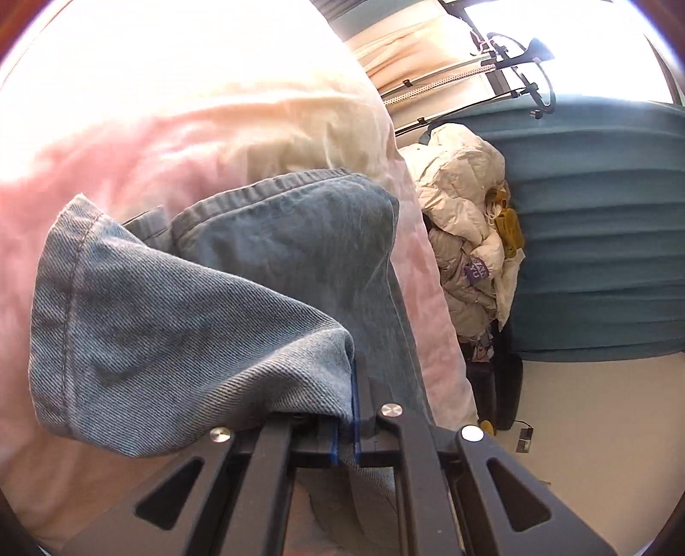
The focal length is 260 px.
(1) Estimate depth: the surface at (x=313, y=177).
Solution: roughly 203 millimeters
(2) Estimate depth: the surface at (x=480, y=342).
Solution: roughly 1340 millimeters
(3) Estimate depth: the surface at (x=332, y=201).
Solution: roughly 205 millimeters
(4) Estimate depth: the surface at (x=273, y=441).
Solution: roughly 63 millimeters
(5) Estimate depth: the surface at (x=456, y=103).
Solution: roughly 773 millimeters
